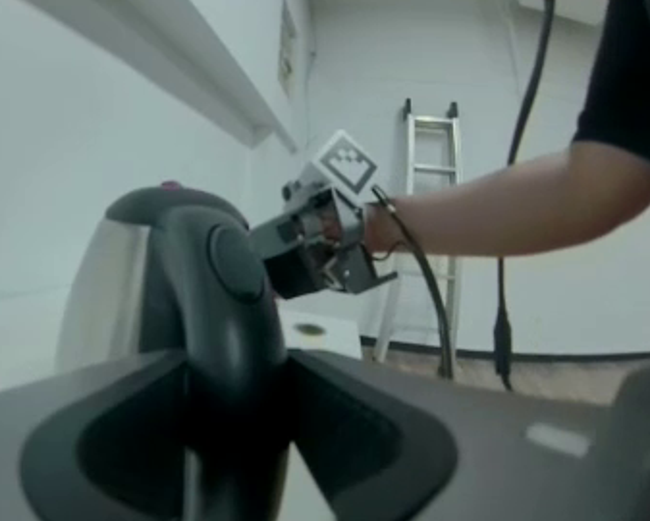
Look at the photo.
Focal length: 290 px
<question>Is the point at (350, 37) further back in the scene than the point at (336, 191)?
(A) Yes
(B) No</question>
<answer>A</answer>
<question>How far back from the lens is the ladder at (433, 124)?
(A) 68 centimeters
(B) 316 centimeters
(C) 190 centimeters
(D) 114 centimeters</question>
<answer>C</answer>
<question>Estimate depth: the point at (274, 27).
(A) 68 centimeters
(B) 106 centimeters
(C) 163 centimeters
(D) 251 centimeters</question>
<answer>B</answer>
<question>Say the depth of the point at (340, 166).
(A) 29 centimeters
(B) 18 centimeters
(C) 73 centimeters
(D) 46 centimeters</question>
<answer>A</answer>
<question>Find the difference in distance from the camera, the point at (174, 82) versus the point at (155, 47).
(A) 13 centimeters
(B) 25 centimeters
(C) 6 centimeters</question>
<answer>A</answer>
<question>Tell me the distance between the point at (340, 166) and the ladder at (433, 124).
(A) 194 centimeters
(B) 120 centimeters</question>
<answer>A</answer>
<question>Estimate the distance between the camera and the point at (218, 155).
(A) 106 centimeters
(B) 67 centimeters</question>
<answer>A</answer>
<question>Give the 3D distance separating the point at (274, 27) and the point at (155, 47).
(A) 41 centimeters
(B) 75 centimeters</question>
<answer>B</answer>
